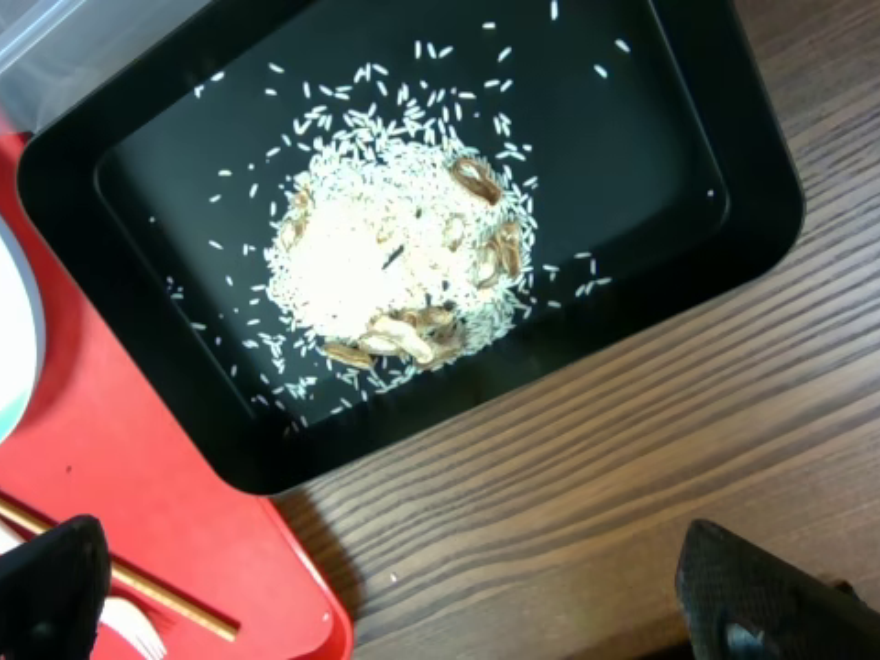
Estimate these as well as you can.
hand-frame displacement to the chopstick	16.2 cm left; 21.4 cm down; 19.1 cm forward
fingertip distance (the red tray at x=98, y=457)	29.4 cm
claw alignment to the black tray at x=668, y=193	11.7 cm right; 1.9 cm up
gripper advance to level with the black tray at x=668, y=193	18.3 cm
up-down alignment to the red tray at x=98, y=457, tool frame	13.4 cm down
